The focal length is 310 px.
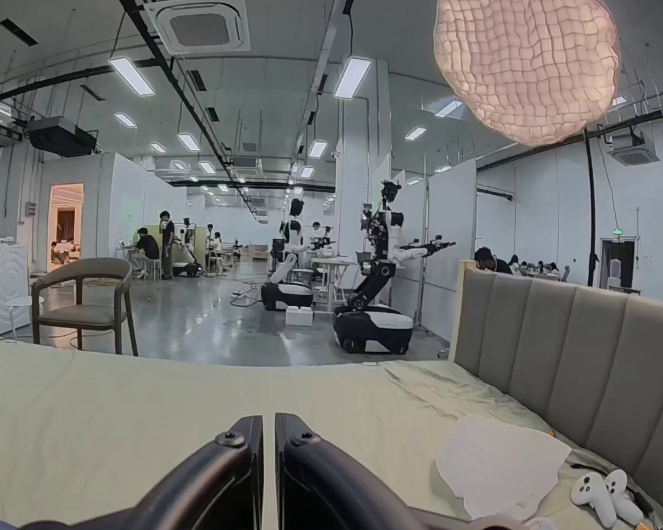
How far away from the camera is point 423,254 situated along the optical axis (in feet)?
8.616

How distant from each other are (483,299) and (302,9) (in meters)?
5.516

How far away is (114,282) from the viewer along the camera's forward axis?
529.0cm

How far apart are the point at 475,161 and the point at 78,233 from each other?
773.1 cm

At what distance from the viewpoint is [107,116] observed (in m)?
5.849

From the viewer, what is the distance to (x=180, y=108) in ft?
20.743

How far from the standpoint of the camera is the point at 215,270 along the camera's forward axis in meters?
7.062

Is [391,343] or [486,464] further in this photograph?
[391,343]

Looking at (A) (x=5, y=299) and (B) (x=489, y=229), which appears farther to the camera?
(B) (x=489, y=229)

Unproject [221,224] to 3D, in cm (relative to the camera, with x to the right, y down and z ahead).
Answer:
(-268.7, -103.7, 732.3)

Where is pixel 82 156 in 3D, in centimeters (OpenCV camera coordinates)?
(-573.5, -274.5, 548.1)

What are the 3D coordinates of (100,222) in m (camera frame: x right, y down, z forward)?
(-5.095, -1.046, 5.631)

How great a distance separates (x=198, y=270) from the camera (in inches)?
264.49

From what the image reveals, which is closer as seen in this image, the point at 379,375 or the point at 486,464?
the point at 486,464

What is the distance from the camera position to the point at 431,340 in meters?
3.126

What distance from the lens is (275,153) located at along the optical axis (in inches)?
318.93

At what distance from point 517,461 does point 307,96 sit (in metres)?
7.517

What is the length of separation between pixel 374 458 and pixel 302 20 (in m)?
6.153

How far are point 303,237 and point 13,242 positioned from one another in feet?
11.417

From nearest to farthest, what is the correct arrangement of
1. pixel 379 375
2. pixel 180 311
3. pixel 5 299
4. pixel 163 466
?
pixel 163 466 → pixel 379 375 → pixel 5 299 → pixel 180 311

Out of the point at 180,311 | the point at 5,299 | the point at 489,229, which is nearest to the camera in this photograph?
the point at 5,299

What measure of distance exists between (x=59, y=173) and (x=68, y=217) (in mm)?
1178

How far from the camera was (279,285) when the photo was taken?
162.93 inches
